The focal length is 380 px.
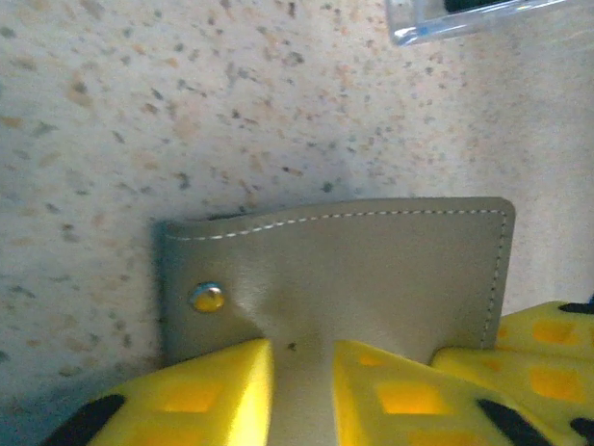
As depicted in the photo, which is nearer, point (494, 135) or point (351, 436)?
point (351, 436)

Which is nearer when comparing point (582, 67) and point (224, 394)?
point (224, 394)

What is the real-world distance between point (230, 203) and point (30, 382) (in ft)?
0.169

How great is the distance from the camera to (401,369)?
0.237 ft

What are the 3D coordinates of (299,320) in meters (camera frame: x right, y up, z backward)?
(0.001, -0.024, -0.092)

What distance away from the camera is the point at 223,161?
0.087 meters

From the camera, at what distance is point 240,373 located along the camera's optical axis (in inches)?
2.80

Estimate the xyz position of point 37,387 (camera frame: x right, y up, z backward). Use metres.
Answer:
(-0.047, -0.030, -0.066)

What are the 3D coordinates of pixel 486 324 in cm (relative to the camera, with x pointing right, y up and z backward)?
(5.4, -2.9, -10.7)

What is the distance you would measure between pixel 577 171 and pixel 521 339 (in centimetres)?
31.4

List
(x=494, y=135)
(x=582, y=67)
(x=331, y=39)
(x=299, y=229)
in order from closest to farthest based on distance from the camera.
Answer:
(x=299, y=229), (x=331, y=39), (x=494, y=135), (x=582, y=67)

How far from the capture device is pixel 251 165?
0.093m

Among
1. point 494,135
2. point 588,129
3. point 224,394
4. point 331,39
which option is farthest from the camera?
point 588,129

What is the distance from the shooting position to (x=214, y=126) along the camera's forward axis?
84 millimetres

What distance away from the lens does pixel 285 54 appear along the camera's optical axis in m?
0.095

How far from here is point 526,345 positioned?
0.352 ft

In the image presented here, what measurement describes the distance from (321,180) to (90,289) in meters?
0.066

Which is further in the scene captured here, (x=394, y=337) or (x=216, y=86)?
(x=394, y=337)

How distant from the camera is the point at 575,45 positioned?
283 mm

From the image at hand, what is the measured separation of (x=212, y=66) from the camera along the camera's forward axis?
82mm

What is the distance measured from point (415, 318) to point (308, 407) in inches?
1.51

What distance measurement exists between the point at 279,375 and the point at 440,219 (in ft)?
0.187

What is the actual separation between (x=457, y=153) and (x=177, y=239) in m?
0.140
